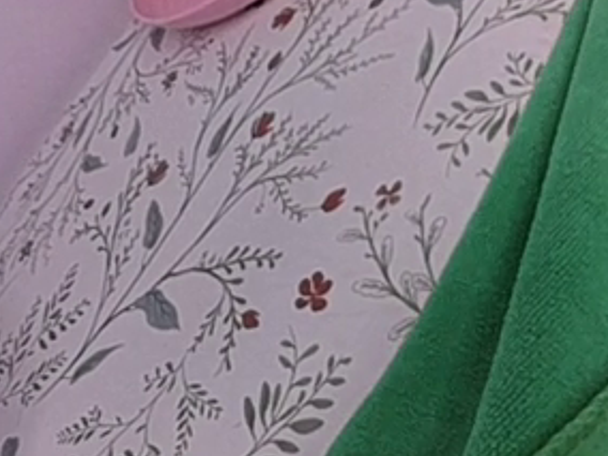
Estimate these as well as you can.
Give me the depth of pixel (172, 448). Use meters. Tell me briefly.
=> The distance from the camera to pixel (172, 448) is 0.281 m.
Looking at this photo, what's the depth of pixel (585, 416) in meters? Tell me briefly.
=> The camera's distance to pixel (585, 416) comes out to 0.170 m.
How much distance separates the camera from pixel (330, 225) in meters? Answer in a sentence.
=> The estimated depth of pixel (330, 225) from the camera is 0.283 m.
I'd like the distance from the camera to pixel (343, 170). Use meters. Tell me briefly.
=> Pixel (343, 170) lies at roughly 0.293 m from the camera.
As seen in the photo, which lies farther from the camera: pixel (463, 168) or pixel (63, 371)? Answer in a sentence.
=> Given pixel (463, 168) and pixel (63, 371), the farther one from the lens is pixel (63, 371).
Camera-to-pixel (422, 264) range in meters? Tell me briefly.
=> The distance from the camera to pixel (422, 264) is 0.245 m.
